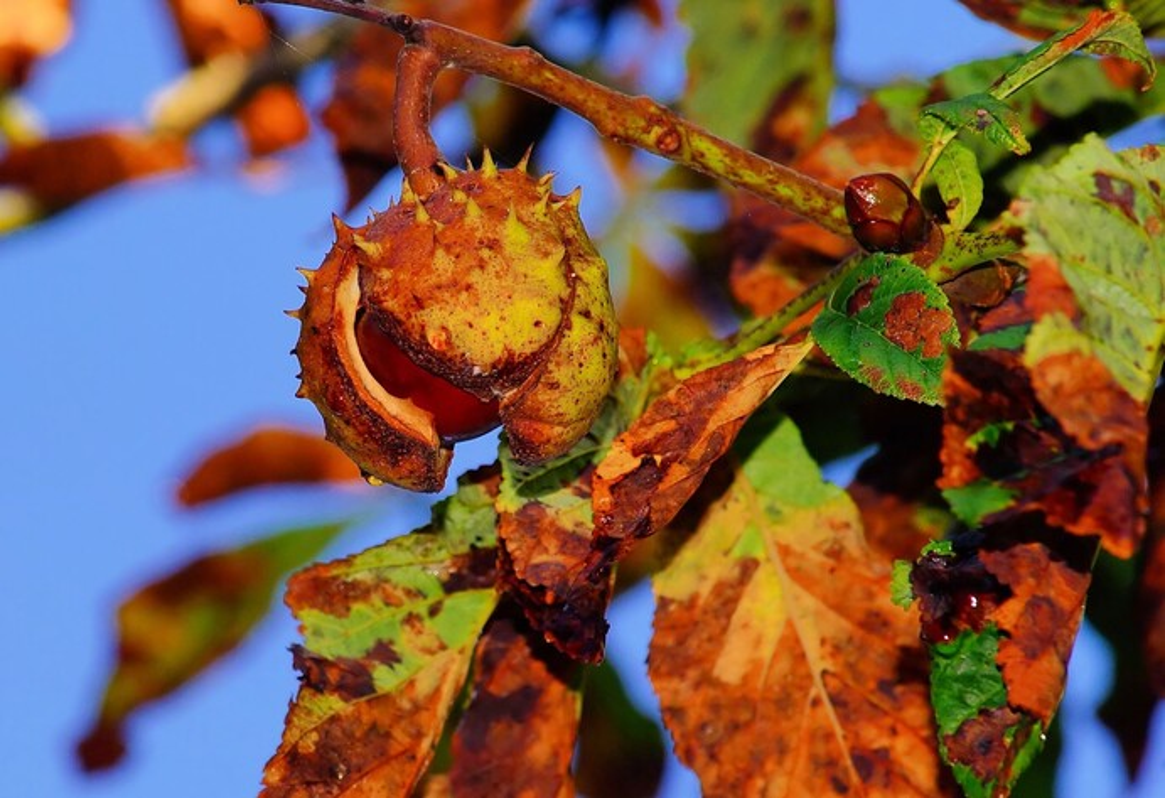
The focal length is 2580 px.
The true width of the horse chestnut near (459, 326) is 50 millimetres.
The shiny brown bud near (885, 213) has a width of 12 millimetres.
